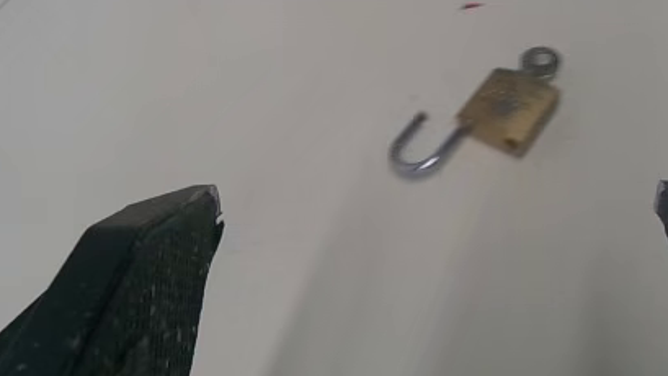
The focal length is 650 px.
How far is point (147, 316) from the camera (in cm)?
7.4
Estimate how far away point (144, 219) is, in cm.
7.8
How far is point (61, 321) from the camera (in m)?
0.063
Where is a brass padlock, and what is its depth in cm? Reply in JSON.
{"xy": [512, 105], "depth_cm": 19.3}
